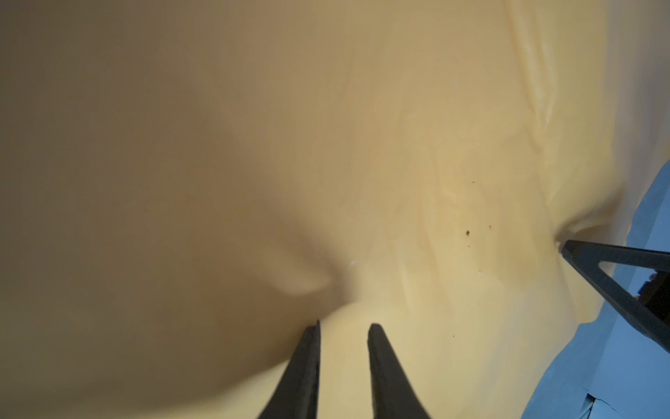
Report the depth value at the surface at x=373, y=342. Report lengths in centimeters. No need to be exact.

8cm

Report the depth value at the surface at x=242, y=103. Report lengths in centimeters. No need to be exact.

7cm

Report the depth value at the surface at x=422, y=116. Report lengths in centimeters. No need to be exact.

10cm

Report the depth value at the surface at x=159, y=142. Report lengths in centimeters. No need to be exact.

6cm

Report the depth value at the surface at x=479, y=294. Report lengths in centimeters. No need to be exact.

15cm

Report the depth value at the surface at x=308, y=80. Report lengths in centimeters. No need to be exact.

8cm

